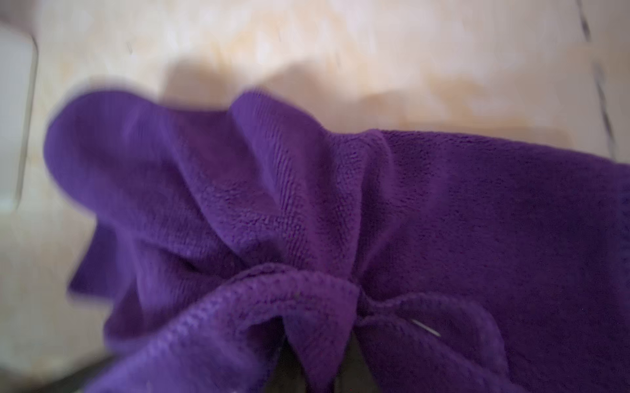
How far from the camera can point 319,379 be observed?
6.4 cm

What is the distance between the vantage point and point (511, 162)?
0.090m

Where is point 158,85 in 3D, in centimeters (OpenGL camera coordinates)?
(-11.8, 7.6, -16.6)

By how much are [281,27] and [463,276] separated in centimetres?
15.6

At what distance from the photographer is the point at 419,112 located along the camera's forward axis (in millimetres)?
109

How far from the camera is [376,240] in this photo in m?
0.094

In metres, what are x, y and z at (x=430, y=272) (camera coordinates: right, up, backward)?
(0.048, -0.031, -0.092)

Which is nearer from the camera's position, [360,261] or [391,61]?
[360,261]

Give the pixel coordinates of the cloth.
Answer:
(307, 204)

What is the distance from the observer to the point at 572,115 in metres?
0.090

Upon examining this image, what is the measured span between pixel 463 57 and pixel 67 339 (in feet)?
1.103

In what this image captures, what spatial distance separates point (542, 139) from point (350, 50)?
9.6 centimetres

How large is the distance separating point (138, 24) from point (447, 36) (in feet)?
0.741

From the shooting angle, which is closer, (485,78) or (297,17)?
(485,78)

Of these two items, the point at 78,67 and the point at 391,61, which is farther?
the point at 78,67

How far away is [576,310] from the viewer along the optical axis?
79mm

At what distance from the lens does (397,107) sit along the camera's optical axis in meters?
0.112

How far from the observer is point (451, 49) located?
0.348 ft
